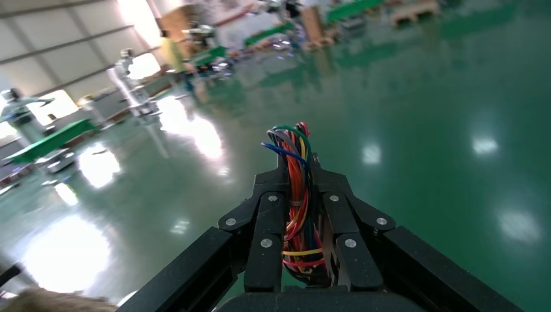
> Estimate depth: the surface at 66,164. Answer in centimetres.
About 541.9 centimetres.
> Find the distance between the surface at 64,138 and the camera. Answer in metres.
About 4.924 metres.
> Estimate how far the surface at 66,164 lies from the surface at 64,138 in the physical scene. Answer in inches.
About 29.4 inches.
